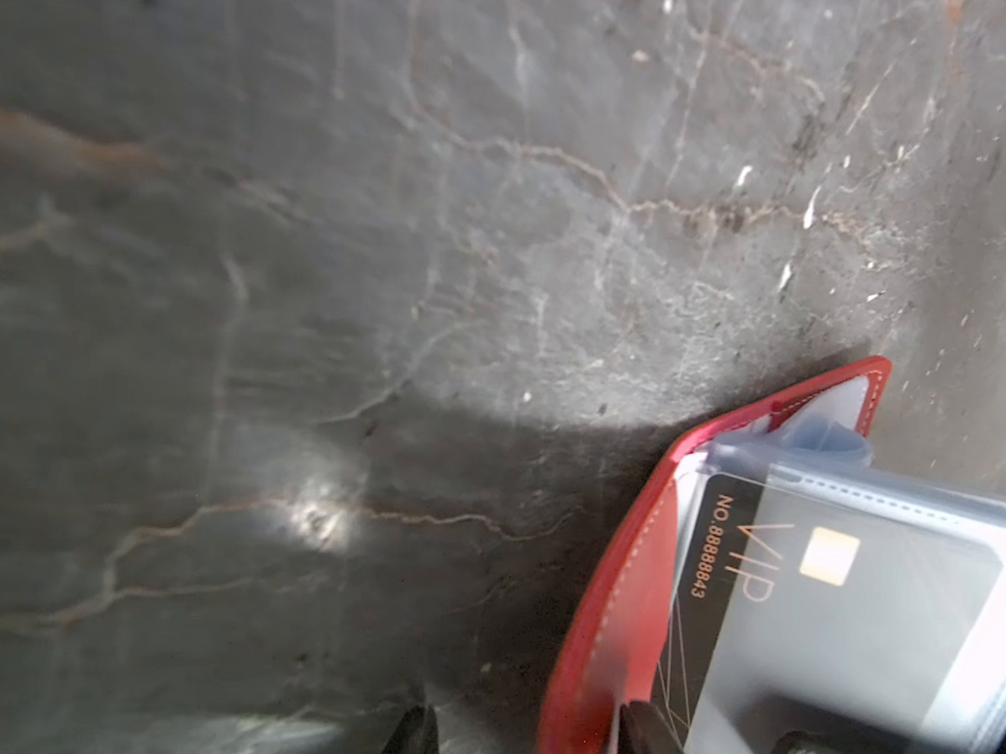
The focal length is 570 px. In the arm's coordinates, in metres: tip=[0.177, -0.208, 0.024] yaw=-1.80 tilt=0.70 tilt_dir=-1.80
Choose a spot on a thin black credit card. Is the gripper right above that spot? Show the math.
Thin black credit card: at (852, 612)
Spot straight below the gripper: (526, 751)
Offset right in the image ≈ 0.068 m
Offset up in the image ≈ 0.004 m
Image right, in the arm's axes = (cos(yaw), sin(yaw)) = (cos(-1.80), sin(-1.80)) = (-0.227, -0.974)
Image up, in the arm's axes = (-sin(yaw), cos(yaw)) = (0.974, -0.227)
Move = offset right × image right + offset up × image up = 0.068 × (-0.227, -0.974) + 0.004 × (0.974, -0.227) = (-0.012, -0.067) m
Target = tip + move = (0.177, -0.208) + (-0.012, -0.067) = (0.165, -0.275) m
Distance to move = √((-0.012)² + (-0.067)²) = 0.068 m
Lined up (within 0.02 m)? 0.068 ≥ 0.02, so no
